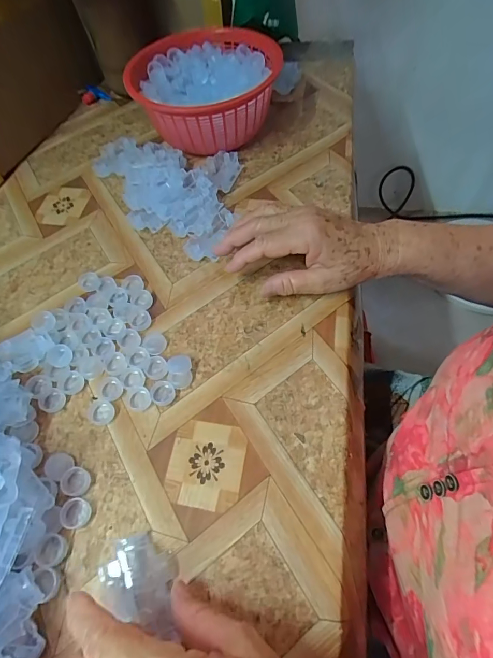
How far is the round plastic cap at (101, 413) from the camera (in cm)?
32.6
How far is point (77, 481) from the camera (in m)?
0.291
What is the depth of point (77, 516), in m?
0.281
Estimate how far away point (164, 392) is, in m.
0.328
